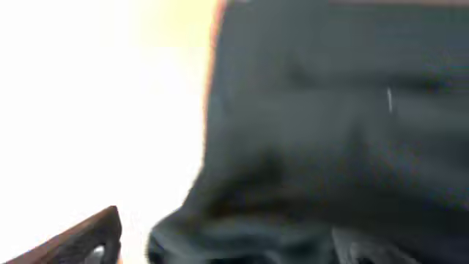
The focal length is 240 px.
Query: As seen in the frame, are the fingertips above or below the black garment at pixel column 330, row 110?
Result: Below
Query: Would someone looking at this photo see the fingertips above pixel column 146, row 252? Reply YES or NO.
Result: YES
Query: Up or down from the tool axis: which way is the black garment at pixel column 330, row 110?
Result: Up
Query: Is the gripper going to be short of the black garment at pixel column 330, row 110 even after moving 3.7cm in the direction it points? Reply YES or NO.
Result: YES
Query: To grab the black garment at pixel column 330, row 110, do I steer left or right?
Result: Right
